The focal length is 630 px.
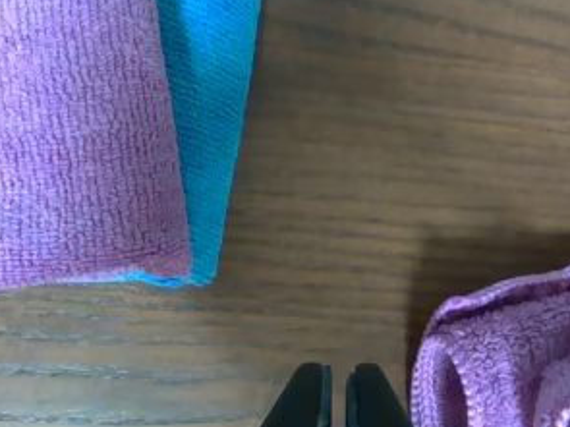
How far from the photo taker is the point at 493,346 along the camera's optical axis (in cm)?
17.2

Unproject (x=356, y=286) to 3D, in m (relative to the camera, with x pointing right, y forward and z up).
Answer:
(0.024, 0.207, -0.024)

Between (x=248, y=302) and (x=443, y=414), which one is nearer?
(x=443, y=414)

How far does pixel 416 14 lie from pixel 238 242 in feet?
0.337

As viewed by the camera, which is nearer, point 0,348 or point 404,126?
point 0,348

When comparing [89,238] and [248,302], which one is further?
[248,302]

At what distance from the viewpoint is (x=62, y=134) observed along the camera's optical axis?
0.486ft

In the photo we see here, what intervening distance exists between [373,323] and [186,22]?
0.363 ft

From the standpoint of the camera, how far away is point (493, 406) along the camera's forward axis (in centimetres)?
16.9

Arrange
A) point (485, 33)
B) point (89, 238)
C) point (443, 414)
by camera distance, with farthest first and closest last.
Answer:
point (485, 33), point (443, 414), point (89, 238)

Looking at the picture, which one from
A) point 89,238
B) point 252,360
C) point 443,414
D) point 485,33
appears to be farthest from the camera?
point 485,33

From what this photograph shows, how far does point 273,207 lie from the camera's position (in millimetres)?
206

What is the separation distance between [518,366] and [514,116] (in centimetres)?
9.3

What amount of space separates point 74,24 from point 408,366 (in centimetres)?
14.3

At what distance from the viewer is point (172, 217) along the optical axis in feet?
0.528

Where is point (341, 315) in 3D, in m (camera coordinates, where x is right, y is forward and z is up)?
(0.019, 0.206, -0.033)

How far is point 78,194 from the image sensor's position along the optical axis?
0.490ft

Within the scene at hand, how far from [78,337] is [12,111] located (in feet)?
0.255

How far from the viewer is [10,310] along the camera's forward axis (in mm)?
193

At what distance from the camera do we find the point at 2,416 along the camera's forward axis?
0.625 ft

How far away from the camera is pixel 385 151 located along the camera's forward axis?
0.698 ft

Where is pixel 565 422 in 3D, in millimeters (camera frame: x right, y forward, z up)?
(72, 159, -54)

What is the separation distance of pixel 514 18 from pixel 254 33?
10.3 cm
